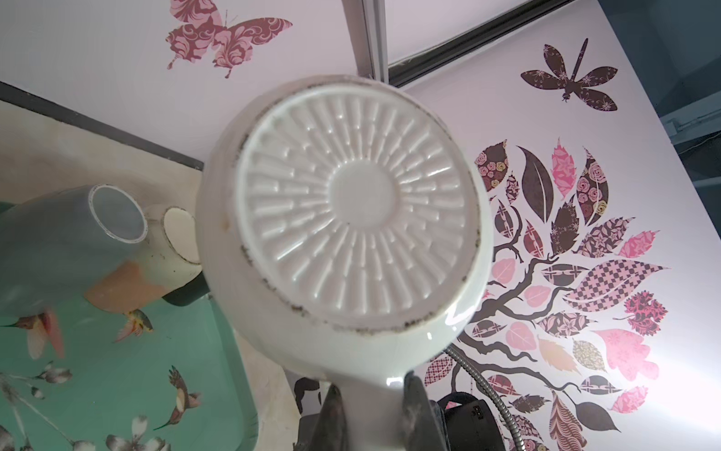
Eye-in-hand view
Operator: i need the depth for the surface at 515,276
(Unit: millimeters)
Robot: 675 mm
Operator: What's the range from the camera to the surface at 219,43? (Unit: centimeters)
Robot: 45 cm
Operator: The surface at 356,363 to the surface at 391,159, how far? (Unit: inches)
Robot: 2 in
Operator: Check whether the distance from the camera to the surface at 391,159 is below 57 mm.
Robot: No
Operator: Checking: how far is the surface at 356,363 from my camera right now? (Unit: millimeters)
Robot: 76 mm
